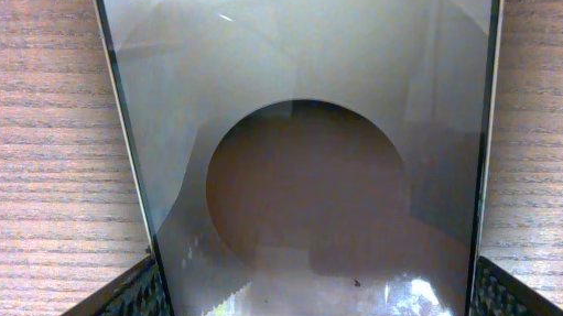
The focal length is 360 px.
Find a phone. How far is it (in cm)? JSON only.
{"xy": [303, 62], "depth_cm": 7.1}
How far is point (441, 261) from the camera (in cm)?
8.5
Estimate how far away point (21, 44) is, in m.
0.079
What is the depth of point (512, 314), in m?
0.064
